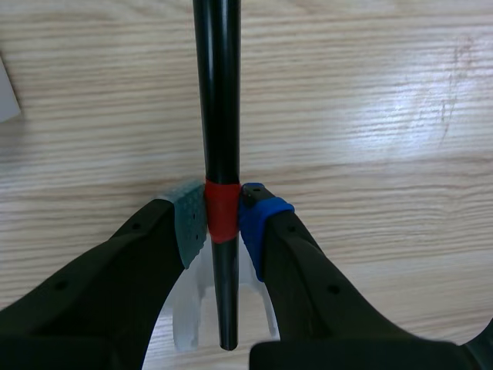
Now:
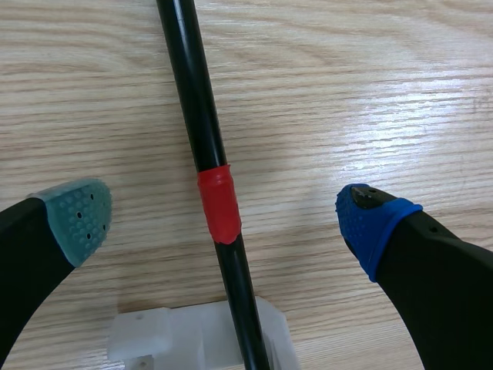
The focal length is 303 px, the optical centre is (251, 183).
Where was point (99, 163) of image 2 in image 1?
[111, 102]
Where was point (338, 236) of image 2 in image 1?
[324, 177]
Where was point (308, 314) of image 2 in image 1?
hidden
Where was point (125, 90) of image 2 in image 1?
[132, 37]
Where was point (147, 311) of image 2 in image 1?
hidden
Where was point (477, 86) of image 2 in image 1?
[459, 35]
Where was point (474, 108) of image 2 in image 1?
[456, 57]
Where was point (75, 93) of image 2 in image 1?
[90, 40]
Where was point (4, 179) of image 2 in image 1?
[34, 115]
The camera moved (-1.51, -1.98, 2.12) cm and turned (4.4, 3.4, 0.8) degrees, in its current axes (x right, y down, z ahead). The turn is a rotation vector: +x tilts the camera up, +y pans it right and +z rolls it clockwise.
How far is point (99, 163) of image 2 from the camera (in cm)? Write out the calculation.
Match in image 1: (111, 102)
Lens distortion: small
Without the rotation = (111, 102) rotated by (-4.4, -3.4, -0.8) degrees = (90, 127)
Shift in y = 127 - 163 = -36 px
Pixels from centre = 127 - 183 = -56 px
Depth = (focal length × move down - pixels from centre × move ahead) / shift = (303 × (-1.98) - (-56) × 2.12) / (-36) = (-599.94 - (-118.72)) / (-36) = -481.22 / (-36) = 13.4 cm
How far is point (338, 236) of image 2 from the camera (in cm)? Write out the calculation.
Match in image 1: (324, 177)
Lens distortion: small
Without the rotation = (324, 177) rotated by (-4.4, -3.4, -0.8) degrees = (305, 199)
Shift in y = 199 - 236 = -37 px
Pixels from centre = 199 - 183 = 16 px
Depth = (focal length × move down - pixels from centre × move ahead) / shift = (303 × (-1.98) - 16 × 2.12) / (-37) = (-599.94 - 33.92) / (-37) = -633.86 / (-37) = 17.1 cm
